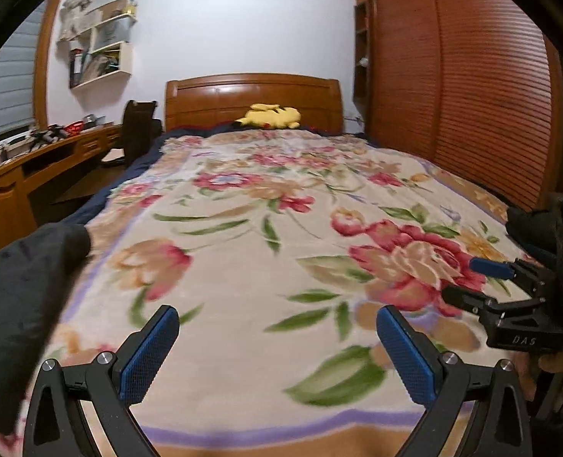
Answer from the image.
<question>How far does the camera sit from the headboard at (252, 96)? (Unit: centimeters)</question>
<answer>168.9cm</answer>
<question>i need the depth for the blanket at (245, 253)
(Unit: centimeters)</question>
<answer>37.9cm</answer>
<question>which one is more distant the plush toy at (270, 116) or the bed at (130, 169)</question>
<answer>The plush toy</answer>
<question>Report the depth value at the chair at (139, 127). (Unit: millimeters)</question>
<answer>1125mm</answer>
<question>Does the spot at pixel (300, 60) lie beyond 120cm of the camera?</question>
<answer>Yes</answer>
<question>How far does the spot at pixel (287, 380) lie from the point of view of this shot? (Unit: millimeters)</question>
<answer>190mm</answer>
